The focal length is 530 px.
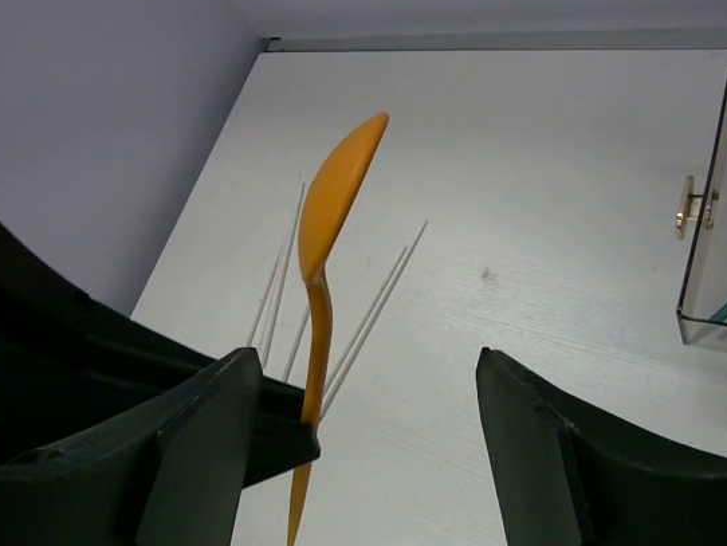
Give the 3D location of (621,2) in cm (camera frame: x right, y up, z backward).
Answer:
(24.9, 26.1, -50.9)

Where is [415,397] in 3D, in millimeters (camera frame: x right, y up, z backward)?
(48, -116, -490)

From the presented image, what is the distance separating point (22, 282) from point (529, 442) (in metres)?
0.135

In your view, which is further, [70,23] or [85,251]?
[85,251]

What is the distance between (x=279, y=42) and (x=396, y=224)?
1.398 ft

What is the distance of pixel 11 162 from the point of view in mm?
622

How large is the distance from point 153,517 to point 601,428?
2.83 inches

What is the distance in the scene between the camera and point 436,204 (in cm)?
55.8

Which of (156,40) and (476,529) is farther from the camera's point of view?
(156,40)

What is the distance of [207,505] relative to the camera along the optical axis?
0.103 m

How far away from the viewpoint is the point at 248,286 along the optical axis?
0.648m

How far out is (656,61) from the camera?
0.497 meters

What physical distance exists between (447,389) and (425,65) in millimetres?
391

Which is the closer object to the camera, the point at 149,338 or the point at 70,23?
the point at 149,338

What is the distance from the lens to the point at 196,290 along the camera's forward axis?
69.3 cm

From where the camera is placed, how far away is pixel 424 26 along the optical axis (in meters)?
0.662

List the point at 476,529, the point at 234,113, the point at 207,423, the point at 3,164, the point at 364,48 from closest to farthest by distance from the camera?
the point at 207,423, the point at 476,529, the point at 3,164, the point at 364,48, the point at 234,113

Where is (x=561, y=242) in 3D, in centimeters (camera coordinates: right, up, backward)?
(17.9, 2.8, -47.7)

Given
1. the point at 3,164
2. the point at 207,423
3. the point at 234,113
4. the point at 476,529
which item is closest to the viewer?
the point at 207,423

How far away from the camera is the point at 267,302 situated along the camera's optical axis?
2.045 feet

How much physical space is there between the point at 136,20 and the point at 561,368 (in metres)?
0.670

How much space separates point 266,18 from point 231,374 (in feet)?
2.602

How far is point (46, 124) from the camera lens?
0.642 m
